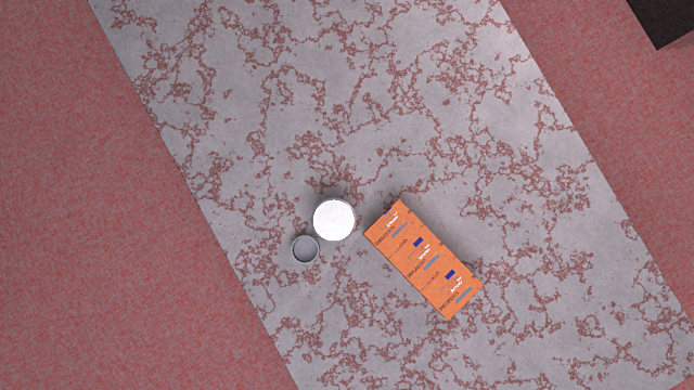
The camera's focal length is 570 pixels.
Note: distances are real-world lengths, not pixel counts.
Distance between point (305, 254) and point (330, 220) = 12.9 centimetres
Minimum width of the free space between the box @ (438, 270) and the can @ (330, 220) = 1.6 centimetres
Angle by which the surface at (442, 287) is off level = 0°
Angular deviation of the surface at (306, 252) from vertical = 90°
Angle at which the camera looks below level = 86°
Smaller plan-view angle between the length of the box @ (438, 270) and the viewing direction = 39°
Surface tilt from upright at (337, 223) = 90°
